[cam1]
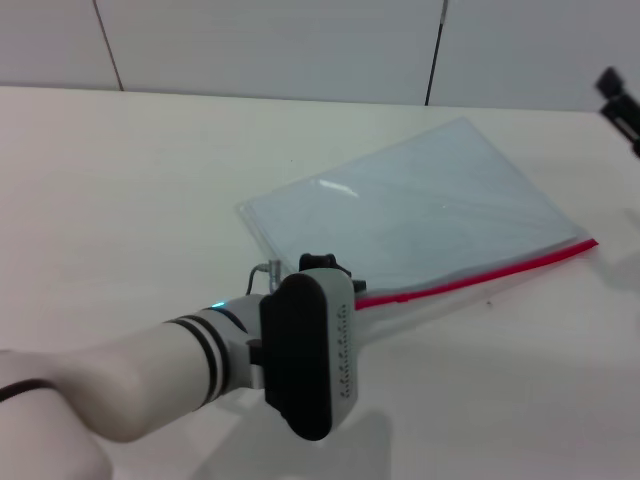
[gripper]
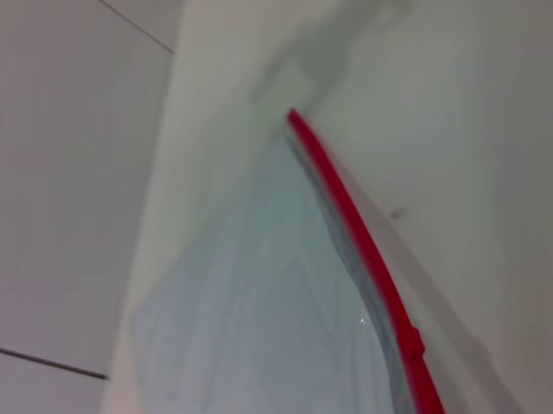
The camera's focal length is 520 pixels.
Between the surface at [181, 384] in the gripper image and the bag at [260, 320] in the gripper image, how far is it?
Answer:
Approximately 8.7 centimeters.
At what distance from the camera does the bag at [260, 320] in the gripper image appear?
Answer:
About 33.3 centimeters.
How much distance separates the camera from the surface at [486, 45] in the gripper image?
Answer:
Looks like 26.8 centimeters.
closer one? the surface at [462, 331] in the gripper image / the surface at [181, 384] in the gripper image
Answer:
The surface at [462, 331] in the gripper image is in front.
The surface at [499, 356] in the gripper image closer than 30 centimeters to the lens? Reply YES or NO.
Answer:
YES
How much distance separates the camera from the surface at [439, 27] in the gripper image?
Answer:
About 29.6 centimeters.
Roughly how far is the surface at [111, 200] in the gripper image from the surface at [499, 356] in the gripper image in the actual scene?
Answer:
37.6 centimeters
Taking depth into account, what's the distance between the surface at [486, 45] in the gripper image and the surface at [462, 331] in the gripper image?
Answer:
It's about 14.4 centimeters.
